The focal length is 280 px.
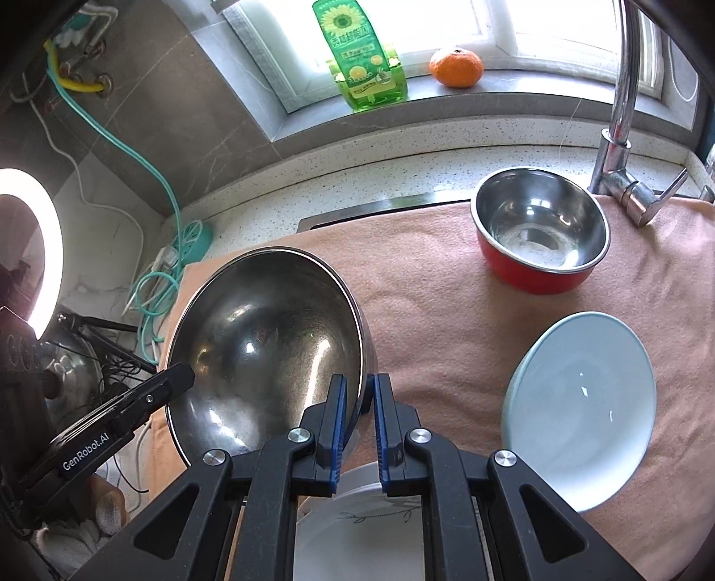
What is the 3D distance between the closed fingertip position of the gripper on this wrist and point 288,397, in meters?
0.061

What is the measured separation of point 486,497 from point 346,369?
102 millimetres

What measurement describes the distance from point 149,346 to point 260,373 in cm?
37.2

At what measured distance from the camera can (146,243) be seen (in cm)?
46.4

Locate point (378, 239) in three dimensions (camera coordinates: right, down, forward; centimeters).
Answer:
(1.9, -7.0, 26.5)

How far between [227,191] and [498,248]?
0.467 metres

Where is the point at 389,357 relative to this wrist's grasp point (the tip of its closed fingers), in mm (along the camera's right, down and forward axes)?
(22, 0, 80)

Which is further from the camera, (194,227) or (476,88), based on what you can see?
(194,227)

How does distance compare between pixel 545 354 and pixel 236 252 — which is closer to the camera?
pixel 545 354

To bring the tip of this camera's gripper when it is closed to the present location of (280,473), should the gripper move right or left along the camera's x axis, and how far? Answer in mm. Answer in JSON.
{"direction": "left", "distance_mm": 22}

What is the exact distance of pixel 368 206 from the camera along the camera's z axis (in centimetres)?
33.5

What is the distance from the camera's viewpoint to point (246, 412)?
0.538 ft

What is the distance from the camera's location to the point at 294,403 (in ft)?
0.531

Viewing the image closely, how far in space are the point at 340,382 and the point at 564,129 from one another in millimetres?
445

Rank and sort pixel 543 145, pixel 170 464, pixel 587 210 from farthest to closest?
pixel 543 145 → pixel 170 464 → pixel 587 210

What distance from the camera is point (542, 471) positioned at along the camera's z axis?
11.0 cm

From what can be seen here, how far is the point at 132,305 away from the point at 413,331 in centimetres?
46.4

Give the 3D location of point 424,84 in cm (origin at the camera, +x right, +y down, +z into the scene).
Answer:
(9.6, -33.6, 29.9)

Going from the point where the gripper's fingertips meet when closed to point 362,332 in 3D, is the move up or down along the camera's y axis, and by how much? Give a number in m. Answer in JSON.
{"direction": "up", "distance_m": 0.027}

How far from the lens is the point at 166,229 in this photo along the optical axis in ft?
1.666

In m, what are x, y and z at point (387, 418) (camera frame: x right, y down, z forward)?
(0.009, 0.037, 0.088)

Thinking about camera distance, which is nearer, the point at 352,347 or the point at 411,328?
the point at 352,347

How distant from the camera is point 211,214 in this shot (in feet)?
1.600

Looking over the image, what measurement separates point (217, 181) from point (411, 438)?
0.529 meters

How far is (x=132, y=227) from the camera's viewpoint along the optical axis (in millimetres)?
423

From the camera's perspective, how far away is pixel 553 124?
25.0 centimetres

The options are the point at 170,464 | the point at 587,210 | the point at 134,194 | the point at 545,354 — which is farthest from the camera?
the point at 134,194
